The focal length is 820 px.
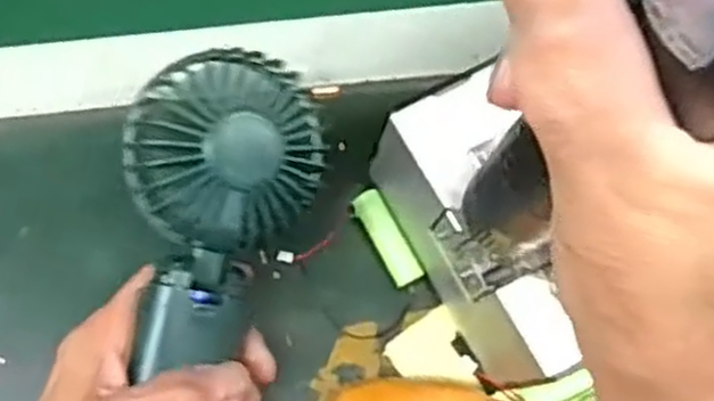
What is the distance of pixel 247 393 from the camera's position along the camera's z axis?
1.116 feet

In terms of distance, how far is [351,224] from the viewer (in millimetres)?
411

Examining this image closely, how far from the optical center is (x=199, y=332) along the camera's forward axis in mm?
341

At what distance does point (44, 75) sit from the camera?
1.356ft

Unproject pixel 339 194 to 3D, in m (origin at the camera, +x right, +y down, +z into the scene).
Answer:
(-0.011, -0.003, 0.416)

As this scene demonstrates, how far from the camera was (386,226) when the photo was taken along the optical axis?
0.410 meters

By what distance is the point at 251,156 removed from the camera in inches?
13.09

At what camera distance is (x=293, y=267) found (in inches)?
15.98

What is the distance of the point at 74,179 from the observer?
0.393 m

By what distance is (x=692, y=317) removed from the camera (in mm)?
175
